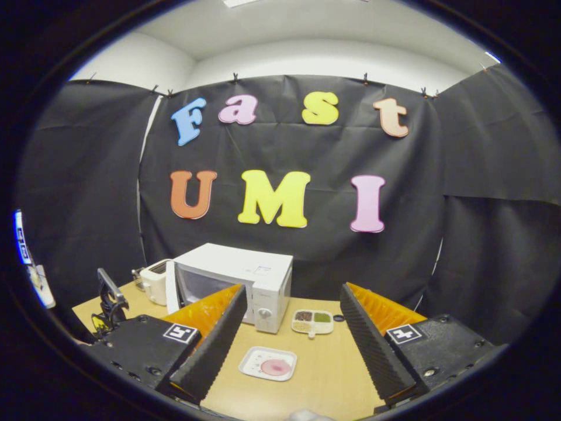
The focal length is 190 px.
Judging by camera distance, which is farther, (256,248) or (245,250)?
(256,248)

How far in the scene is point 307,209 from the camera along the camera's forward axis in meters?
0.918

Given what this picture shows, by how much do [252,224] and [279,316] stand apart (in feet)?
1.811

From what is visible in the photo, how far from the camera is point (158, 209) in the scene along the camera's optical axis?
3.385ft

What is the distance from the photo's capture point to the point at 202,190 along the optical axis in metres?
0.984

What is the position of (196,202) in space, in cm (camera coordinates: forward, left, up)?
(99.5, 48.5, 5.7)

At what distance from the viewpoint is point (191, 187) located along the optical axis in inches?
39.09

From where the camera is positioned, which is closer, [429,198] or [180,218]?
[429,198]

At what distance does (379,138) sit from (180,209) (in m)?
1.216

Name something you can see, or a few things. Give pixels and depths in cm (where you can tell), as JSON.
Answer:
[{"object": "microwave", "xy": [258, 272], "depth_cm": 60.0}, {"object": "plate", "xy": [255, 363]}]

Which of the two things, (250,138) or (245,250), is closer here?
(245,250)

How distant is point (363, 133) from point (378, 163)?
7.98 inches

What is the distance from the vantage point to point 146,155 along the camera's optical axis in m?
1.024

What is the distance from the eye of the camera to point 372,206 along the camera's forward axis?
0.842 meters

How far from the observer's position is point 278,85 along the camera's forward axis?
0.885m

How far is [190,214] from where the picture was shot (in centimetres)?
100.3

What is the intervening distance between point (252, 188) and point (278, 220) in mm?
230

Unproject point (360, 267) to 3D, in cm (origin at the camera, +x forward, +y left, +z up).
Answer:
(85.4, -41.0, -33.1)
